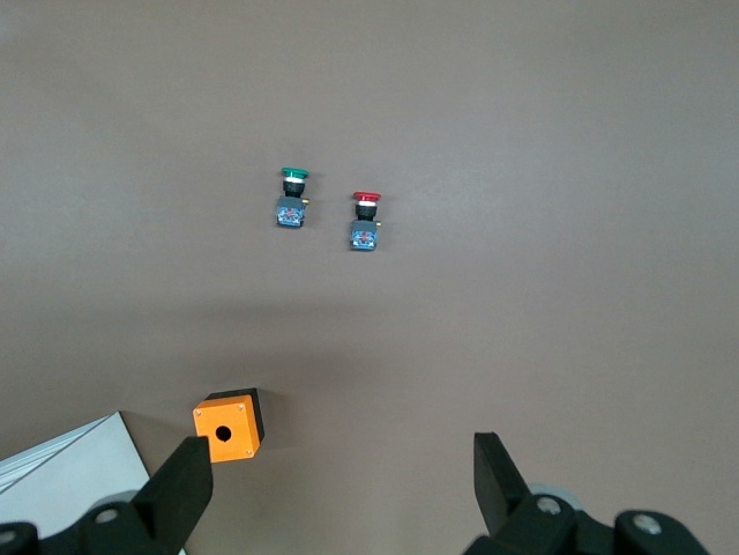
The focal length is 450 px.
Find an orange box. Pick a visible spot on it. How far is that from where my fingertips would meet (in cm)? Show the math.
Where the fingertips would meet: pixel (342, 442), depth ≈ 16.4 cm
Orange box: pixel (229, 415), depth ≈ 60.6 cm
Forward = object depth - fingertip depth = 60.6 - 16.4 = 44.2 cm
Right of the fingertips ≈ -18.4 cm
Down from the fingertips ≈ 12.5 cm
Total distance = sqrt(forward^2 + right^2 + down^2) = sqrt(44.2^2 + (-18.4)^2 + 12.5^2) = 49.5 cm
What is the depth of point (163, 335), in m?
0.660
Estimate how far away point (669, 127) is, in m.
0.621
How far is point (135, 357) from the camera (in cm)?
66.3
